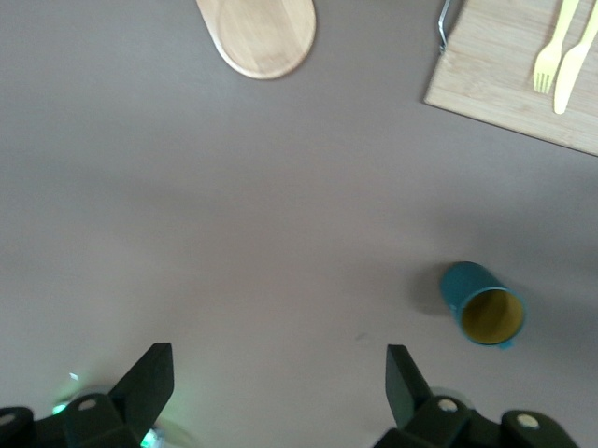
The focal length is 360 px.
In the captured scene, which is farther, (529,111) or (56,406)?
(56,406)

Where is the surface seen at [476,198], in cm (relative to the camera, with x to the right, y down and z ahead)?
(24.5, -4.2, 50.7)

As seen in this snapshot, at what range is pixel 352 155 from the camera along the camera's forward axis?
0.508m

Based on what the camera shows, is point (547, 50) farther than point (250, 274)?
No

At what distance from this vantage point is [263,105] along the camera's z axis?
1.650 feet

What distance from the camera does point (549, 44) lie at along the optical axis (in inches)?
16.95

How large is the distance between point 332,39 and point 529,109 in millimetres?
268

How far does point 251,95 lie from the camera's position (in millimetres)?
501

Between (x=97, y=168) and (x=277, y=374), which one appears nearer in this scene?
(x=97, y=168)

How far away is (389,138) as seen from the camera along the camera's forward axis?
49.8 cm

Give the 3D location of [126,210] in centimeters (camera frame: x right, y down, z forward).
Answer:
(-27.3, -2.7, 56.1)

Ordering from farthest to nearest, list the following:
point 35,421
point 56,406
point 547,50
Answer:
point 56,406 → point 547,50 → point 35,421

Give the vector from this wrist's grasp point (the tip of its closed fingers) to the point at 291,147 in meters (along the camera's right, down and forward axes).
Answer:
(-0.005, -0.176, 0.350)

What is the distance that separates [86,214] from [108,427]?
1.860ft

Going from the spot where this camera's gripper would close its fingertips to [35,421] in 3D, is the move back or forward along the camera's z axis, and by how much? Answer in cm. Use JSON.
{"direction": "back", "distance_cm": 6.1}

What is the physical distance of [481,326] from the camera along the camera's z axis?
0.486 m

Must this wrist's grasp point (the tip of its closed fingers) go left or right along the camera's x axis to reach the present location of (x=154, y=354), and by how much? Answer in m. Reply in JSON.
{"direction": "left", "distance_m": 0.046}

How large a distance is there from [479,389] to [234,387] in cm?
40.7

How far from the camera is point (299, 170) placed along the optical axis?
520mm

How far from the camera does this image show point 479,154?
49.2 centimetres

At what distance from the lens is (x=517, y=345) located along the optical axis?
0.557m

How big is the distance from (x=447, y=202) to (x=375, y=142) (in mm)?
133

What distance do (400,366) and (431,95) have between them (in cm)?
42.3

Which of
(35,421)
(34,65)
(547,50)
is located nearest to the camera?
(35,421)

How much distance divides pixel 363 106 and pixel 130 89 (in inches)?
13.03

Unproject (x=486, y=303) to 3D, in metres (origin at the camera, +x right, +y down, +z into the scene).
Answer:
(0.263, 0.108, 0.514)

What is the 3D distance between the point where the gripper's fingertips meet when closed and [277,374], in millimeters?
485
